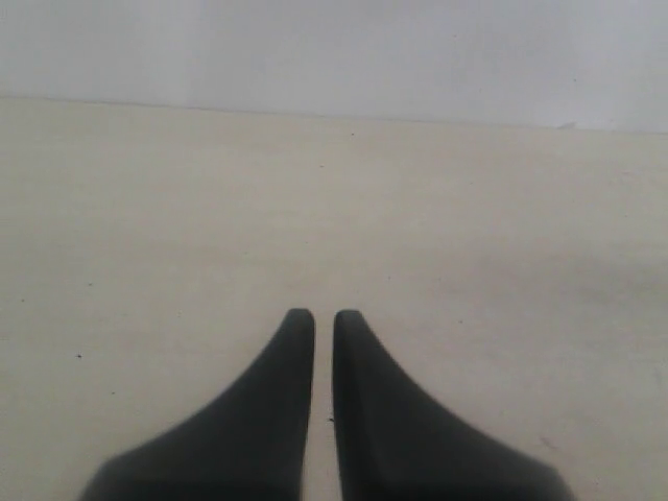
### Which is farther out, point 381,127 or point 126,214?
point 381,127

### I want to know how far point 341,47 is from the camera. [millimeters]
approximately 611 mm

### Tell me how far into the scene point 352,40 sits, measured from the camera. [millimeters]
approximately 607 mm

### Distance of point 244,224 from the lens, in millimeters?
approximately 456 mm

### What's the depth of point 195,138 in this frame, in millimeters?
approximately 587 mm

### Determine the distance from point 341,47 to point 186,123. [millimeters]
approximately 207 mm

